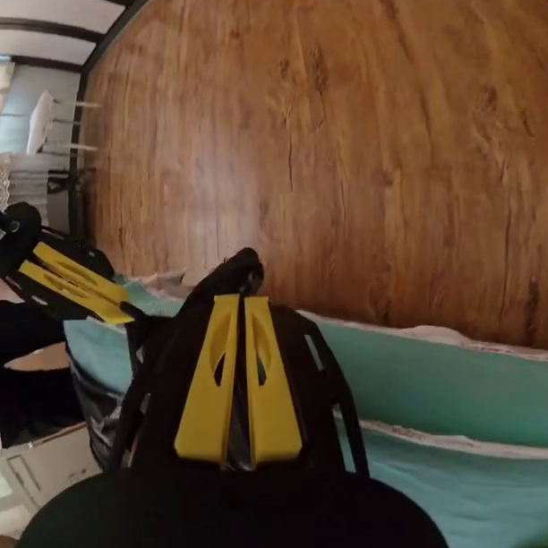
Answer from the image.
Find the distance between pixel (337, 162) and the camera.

Somewhere near 69.2 centimetres.

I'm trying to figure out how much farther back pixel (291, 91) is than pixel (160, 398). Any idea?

By about 67.8 centimetres.

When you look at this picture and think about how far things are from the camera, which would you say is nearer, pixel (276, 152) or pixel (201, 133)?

Pixel (276, 152).

